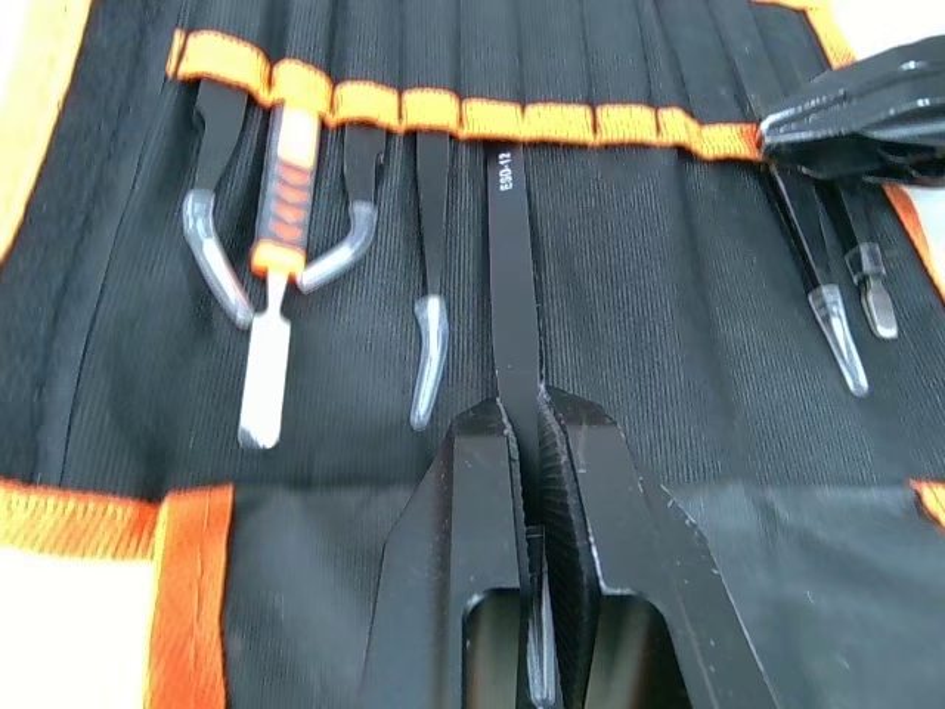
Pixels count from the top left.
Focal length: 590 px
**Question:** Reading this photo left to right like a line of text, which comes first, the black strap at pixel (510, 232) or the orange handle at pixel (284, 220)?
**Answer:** the orange handle

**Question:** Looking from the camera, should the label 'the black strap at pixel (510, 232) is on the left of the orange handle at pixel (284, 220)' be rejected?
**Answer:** yes

